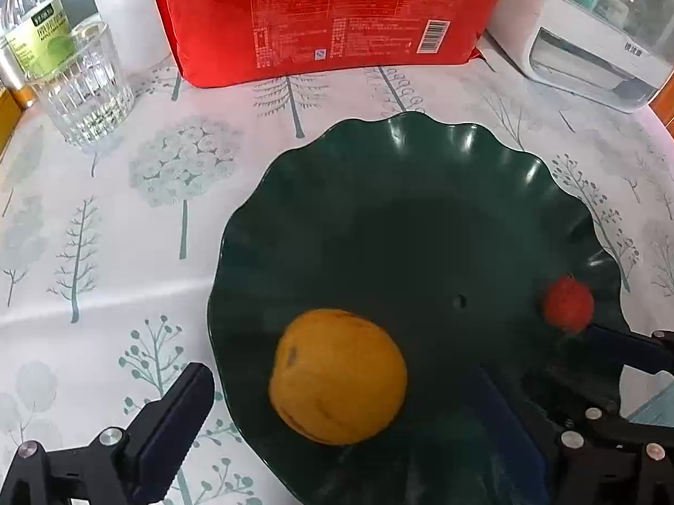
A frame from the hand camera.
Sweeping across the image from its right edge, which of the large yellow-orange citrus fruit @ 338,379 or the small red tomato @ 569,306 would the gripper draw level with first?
The small red tomato
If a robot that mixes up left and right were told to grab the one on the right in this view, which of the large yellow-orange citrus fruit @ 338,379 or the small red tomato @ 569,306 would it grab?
The large yellow-orange citrus fruit
